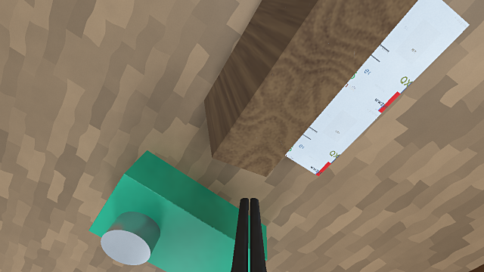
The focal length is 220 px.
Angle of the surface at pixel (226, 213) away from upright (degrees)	0
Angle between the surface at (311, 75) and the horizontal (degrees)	19
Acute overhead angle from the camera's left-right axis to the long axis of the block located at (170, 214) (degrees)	37
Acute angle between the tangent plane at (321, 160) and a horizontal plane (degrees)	0
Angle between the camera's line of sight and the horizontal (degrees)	65
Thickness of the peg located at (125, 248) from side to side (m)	0.05
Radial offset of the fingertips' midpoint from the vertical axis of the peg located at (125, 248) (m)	0.15
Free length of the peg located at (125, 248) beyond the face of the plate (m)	0.02
